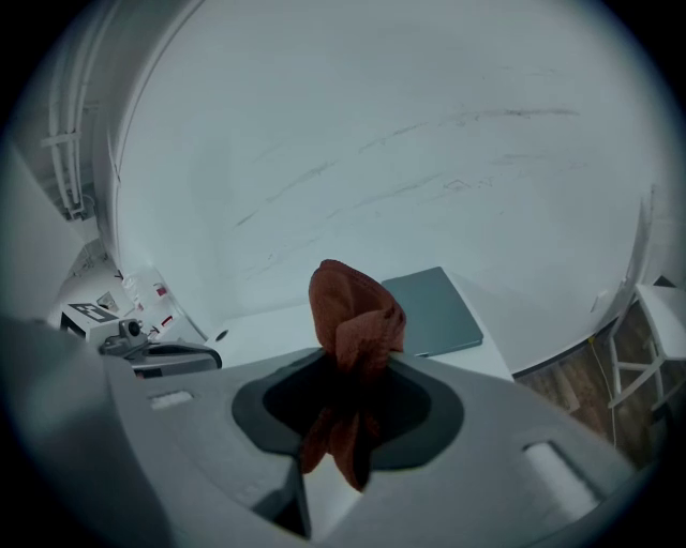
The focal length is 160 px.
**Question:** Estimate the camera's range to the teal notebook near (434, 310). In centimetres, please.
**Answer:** I'd estimate 25.9 cm.

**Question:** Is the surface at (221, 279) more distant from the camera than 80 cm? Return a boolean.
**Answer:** False

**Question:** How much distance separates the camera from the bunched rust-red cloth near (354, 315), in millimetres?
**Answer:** Maybe 107 mm.

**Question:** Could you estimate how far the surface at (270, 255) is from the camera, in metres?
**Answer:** It's about 0.469 m away.

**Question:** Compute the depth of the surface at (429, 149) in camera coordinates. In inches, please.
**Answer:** Close to 10.2 in.

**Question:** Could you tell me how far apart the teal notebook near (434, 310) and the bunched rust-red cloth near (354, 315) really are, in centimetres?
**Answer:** They're about 22.1 cm apart.

